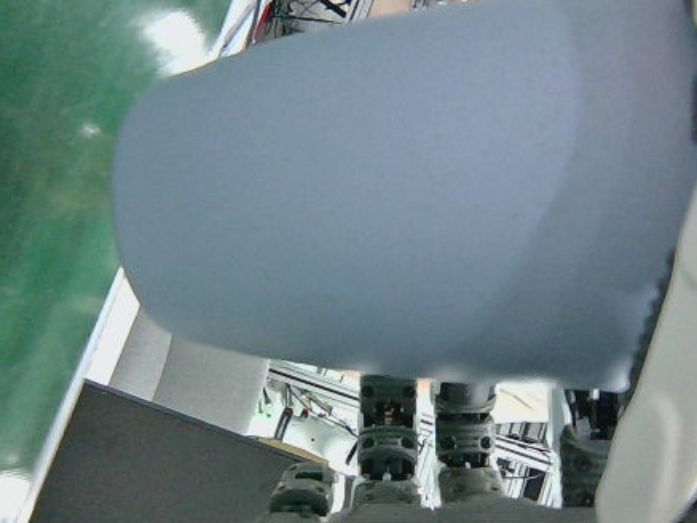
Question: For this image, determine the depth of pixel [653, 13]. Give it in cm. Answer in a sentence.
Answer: The image puts pixel [653, 13] at a depth of 9.9 cm.

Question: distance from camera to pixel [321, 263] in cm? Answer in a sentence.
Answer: The estimated depth of pixel [321, 263] from the camera is 12.0 cm.

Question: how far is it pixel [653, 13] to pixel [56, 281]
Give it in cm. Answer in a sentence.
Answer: The distance separating pixel [653, 13] and pixel [56, 281] is roughly 17.2 cm.

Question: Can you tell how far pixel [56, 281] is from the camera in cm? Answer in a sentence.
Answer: The estimated depth of pixel [56, 281] from the camera is 21.4 cm.

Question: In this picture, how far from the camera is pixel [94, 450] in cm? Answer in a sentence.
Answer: Measured from the camera, pixel [94, 450] is 59.5 cm away.

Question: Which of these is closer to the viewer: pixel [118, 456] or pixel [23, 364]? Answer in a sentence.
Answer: From the camera's viewpoint, the closer of pixel [118, 456] and pixel [23, 364] is pixel [23, 364].

